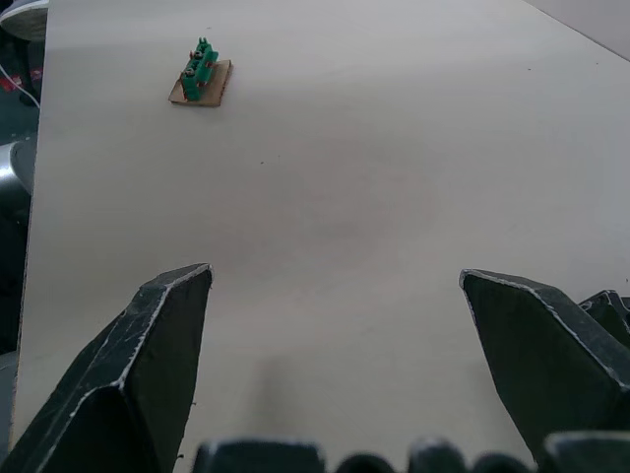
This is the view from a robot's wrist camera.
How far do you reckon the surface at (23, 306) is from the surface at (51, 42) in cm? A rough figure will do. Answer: 22cm
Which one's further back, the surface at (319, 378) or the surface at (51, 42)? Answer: the surface at (51, 42)
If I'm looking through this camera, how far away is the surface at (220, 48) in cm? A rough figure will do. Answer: 27cm
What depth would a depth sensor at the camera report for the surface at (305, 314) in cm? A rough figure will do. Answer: 14cm
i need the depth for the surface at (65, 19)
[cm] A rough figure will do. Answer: 30cm
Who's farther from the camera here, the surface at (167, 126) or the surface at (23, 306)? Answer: the surface at (167, 126)
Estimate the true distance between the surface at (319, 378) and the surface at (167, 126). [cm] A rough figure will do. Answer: 16cm
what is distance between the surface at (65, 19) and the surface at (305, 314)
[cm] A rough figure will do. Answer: 32cm
